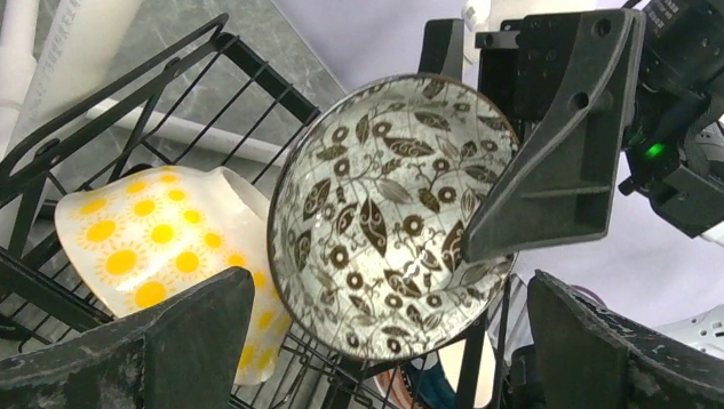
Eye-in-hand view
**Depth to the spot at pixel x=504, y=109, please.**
0.268 m

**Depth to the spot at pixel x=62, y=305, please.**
0.202 m

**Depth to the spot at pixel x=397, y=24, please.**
0.798 m

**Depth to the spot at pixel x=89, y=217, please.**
0.199 m

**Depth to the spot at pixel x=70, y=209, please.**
0.204 m

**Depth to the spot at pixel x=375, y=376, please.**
0.508 m

